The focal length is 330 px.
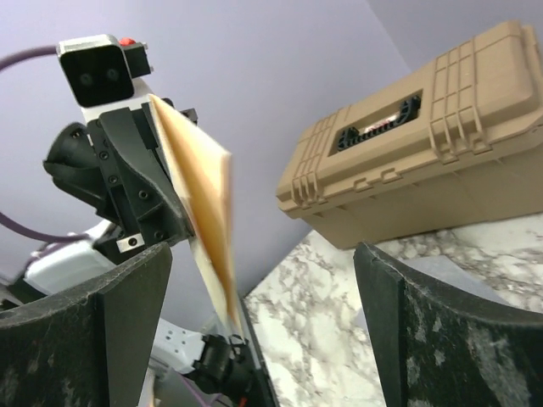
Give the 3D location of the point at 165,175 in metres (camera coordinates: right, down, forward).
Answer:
(-0.063, -0.018, 0.195)

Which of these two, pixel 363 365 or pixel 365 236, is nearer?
pixel 363 365

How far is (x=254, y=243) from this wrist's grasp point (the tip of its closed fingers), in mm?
762

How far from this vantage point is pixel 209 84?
2.463 ft

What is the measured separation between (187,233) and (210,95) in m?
0.66

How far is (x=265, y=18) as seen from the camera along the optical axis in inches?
29.06

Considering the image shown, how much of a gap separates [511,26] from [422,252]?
0.36 m

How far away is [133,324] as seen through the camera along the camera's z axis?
11.0 centimetres

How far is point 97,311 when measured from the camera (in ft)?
0.29

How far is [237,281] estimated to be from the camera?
92.9cm

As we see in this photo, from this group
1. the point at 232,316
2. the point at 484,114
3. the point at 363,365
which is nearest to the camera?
the point at 232,316

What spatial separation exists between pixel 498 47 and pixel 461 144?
160 millimetres

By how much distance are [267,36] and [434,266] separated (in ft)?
1.96

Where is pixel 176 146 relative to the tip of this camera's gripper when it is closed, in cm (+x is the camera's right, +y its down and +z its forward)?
(-3.3, -4.3, -1.9)

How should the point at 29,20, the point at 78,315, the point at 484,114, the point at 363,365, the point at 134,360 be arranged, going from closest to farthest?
1. the point at 78,315
2. the point at 134,360
3. the point at 484,114
4. the point at 363,365
5. the point at 29,20

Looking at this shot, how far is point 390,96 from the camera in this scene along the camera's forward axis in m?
0.57

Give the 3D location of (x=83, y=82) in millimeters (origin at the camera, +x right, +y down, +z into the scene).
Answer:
(-138, -89, 238)

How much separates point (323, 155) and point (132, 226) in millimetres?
425

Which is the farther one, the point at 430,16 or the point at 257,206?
the point at 257,206

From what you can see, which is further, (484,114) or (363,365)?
(363,365)

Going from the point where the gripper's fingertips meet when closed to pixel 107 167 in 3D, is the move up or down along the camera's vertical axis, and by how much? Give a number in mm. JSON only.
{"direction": "up", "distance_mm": 46}

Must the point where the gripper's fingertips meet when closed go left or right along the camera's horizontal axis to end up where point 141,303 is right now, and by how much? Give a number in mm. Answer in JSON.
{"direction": "left", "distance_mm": 41}

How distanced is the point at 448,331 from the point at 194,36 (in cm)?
78.1

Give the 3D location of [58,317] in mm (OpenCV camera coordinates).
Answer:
(-47, 25, 72)

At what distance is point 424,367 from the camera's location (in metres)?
0.08

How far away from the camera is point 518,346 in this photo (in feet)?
0.16

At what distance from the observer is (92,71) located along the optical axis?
237 millimetres
